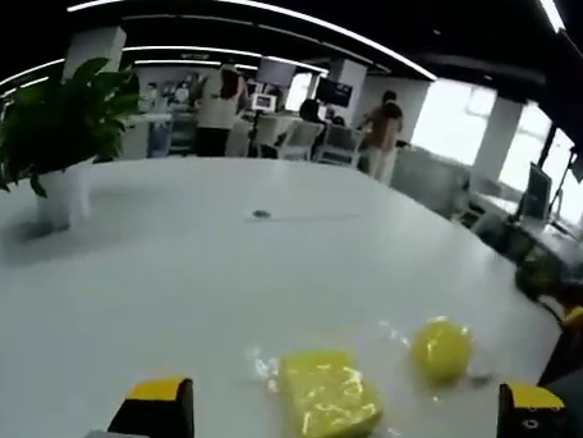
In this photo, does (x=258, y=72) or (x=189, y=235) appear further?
(x=258, y=72)

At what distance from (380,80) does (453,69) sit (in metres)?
2.078

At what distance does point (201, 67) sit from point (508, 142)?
6.685m

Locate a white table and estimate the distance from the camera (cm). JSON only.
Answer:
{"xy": [115, 295], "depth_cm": 29.3}

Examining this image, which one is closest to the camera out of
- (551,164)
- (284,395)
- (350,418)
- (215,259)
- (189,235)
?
(350,418)

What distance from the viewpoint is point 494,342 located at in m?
0.310

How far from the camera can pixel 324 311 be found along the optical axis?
341mm

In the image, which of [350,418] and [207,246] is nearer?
[350,418]

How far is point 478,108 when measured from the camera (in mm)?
3682

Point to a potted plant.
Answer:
[53,142]

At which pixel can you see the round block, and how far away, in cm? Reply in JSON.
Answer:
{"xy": [440, 350], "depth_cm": 25.0}

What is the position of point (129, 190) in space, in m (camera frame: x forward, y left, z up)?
(0.593, 0.412, 0.085)

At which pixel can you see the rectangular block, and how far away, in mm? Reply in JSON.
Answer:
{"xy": [326, 400], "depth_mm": 184}

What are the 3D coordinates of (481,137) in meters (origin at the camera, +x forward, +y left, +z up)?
(3.691, -3.150, 1.548)

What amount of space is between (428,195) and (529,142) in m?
3.427

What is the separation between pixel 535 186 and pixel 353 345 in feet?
2.994

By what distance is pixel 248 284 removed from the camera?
36.5 centimetres

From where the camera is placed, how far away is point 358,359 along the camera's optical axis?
0.273 m

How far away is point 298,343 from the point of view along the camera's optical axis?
284mm

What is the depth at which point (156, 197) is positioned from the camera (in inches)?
22.82

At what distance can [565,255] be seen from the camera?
0.566 meters
